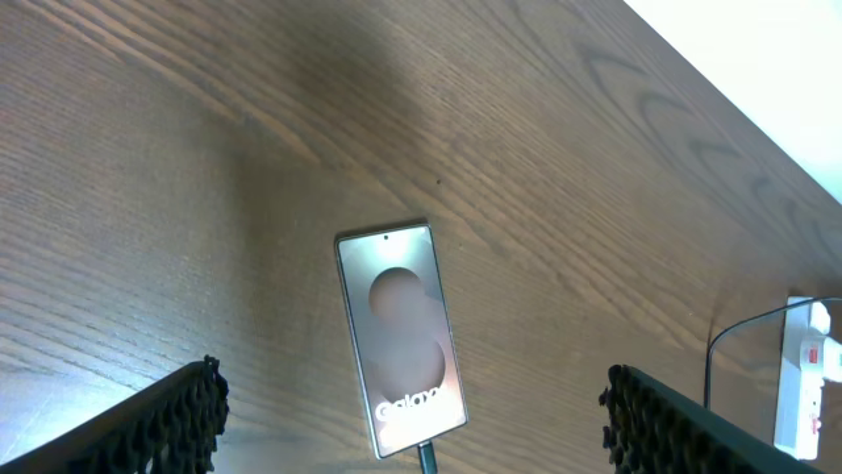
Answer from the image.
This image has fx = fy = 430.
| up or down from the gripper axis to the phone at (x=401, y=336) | down |
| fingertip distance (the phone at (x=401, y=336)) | 23.1 cm |
